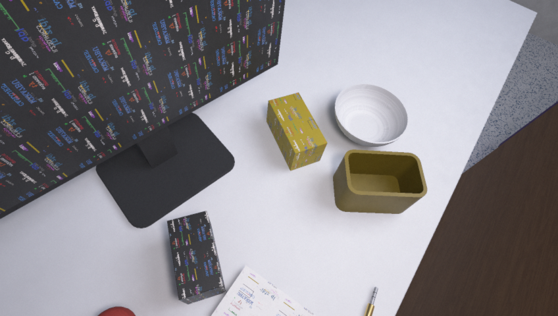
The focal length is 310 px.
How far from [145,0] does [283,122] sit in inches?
12.42

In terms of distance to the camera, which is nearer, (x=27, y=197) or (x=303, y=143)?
(x=27, y=197)

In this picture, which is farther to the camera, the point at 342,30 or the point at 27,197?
the point at 342,30

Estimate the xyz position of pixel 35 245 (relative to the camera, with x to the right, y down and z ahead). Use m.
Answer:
(-0.401, 0.145, 0.509)

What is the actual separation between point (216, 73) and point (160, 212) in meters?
0.261

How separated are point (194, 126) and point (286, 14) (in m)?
0.446

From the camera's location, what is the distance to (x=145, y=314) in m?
0.475

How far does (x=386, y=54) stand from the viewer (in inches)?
32.12

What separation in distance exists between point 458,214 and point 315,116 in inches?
39.10

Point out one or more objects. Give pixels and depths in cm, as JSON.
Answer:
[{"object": "monitor", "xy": [124, 94], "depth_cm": 40.4}, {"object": "plug", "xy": [370, 305], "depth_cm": 50.0}, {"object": "box", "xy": [295, 131], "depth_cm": 58.1}, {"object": "bin", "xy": [378, 178], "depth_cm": 62.6}]

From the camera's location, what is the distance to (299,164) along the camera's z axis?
24.03 inches

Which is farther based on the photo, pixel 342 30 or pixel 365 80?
pixel 342 30

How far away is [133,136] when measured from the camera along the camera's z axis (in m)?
0.472

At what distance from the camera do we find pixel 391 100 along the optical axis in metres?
0.680

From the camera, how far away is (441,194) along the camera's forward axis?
62.5 centimetres

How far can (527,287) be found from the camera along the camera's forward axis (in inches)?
27.34

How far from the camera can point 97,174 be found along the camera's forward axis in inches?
22.82

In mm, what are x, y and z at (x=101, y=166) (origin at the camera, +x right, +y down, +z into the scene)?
(-332, 15, 577)
